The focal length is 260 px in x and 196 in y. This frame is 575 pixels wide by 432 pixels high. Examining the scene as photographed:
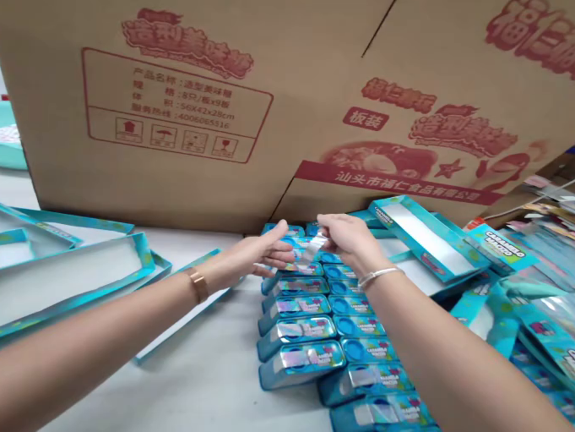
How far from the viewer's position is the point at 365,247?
0.342m

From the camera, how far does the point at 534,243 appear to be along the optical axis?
2.484 ft

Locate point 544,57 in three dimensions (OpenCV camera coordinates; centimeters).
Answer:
(38.1, -30.9, 34.7)

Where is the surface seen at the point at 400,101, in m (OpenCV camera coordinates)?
(0.175, -0.236, 0.378)

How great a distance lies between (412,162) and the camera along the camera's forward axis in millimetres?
505

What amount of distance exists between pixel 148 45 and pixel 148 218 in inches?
14.68

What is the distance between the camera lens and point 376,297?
315 millimetres

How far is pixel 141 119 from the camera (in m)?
0.348

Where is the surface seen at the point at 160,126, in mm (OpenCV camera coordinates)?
(-188, -174, 362)

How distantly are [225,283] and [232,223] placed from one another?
10.34 inches

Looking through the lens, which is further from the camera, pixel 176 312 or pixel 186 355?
pixel 186 355

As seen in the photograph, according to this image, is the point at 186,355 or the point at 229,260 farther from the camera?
the point at 186,355

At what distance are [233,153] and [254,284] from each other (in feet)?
1.053

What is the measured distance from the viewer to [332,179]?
503 mm

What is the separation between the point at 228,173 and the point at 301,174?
0.134 m

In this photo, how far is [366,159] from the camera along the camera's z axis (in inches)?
18.77

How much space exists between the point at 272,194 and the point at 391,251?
0.293 metres

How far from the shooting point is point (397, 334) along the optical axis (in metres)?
0.288

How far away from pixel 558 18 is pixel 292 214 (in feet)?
1.836

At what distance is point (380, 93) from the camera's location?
36.1 cm
